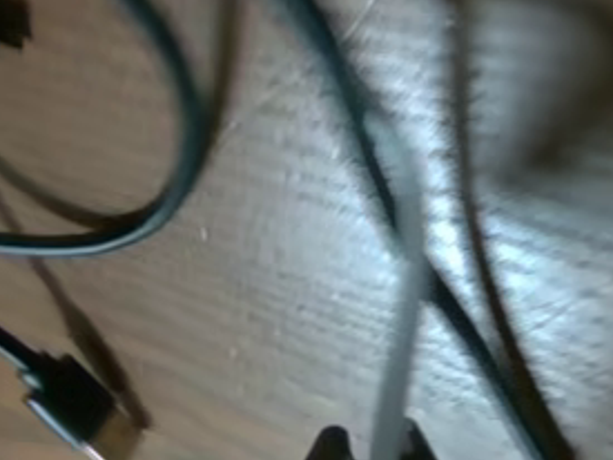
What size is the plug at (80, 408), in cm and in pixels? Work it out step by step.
Physical span ≈ 3.4 cm
Endpoints: (31, 366), (132, 454)
Span in the image = √((132 − 31)² + (454 − 366)²) = 134 px
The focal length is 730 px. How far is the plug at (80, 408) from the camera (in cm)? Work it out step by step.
Depth = focal length × physical span / span in the image = 730 × 3.4 / 134 = 18.5 cm
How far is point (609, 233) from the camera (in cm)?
10.9
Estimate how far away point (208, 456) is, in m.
0.177
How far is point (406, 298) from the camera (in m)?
0.126
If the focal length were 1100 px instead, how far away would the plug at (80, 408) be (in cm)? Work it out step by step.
Depth = focal length × physical span / span in the image = 1100 × 3.4 / 134 = 27.9 cm
